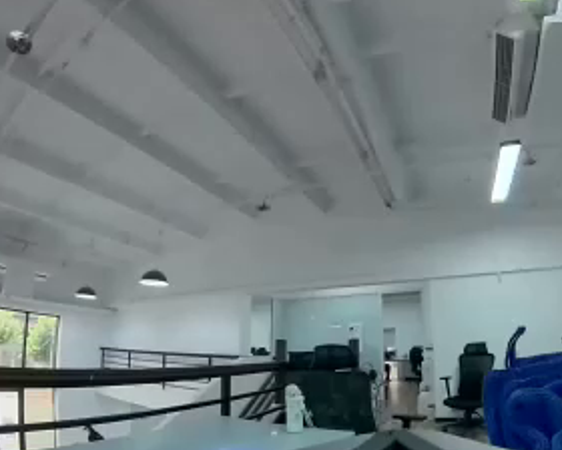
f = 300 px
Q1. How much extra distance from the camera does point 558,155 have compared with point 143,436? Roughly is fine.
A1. 1.9 metres

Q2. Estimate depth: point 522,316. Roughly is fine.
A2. 3.2 metres

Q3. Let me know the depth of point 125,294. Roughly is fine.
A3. 6.9 metres

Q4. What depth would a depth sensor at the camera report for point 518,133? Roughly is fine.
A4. 2.9 metres

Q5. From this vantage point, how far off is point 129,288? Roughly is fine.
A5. 6.9 metres

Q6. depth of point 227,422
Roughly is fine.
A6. 1.3 metres

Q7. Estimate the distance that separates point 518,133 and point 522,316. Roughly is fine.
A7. 2.4 metres

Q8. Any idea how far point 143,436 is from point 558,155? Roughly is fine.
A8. 4.9 metres

